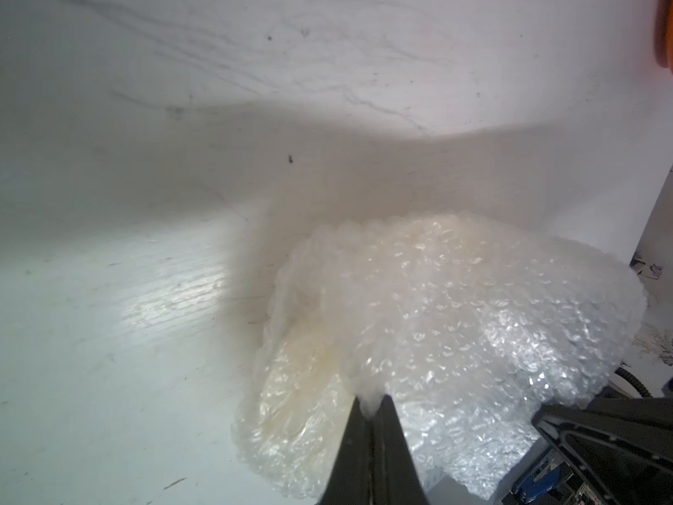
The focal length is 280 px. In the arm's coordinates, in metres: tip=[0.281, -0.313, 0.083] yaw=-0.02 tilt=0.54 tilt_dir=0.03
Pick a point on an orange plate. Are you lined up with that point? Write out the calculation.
Orange plate: pixel (671, 35)
Where the gripper would land: (305, 295)
Error right in the picture ≈ 0.311 m
Error up in the picture ≈ 0.133 m
Picture right, in the arm's axes = (cos(yaw), sin(yaw)) = (cos(-0.02), sin(-0.02)) = (1.000, -0.020)
Picture up, in the arm's axes = (-sin(yaw), cos(yaw)) = (0.020, 1.000)
Move = error right × picture right + error up × picture up = 0.311 × (1.000, -0.020) + 0.133 × (0.020, 1.000) = (0.314, 0.127) m
New position = tip + move = (0.281, -0.313) + (0.314, 0.127) = (0.595, -0.186) m
Distance to move = √(0.314² + 0.127²) = 0.339 m
Lined up (within 0.02 m)? 0.339 ≥ 0.02, so no
